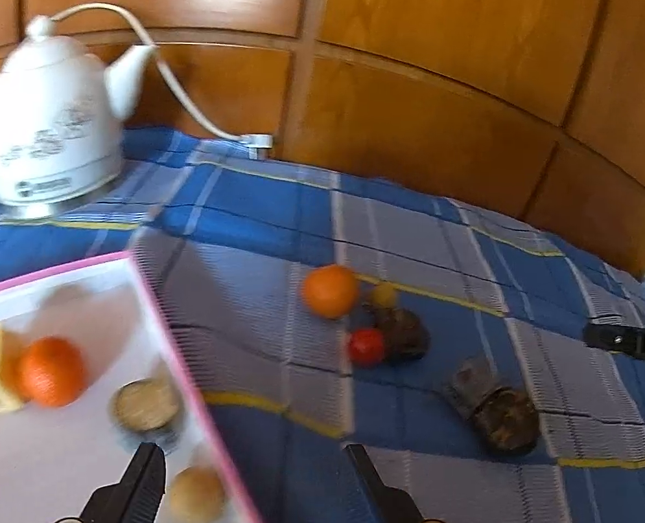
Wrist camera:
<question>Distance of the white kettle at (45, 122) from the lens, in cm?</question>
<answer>28</answer>
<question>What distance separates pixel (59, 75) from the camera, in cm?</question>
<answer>27</answer>
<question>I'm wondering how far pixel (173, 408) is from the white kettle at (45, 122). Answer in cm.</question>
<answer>28</answer>
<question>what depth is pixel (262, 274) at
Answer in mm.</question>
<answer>310</answer>
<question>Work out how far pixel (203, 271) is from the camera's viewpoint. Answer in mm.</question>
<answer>294</answer>
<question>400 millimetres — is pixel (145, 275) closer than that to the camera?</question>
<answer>yes</answer>
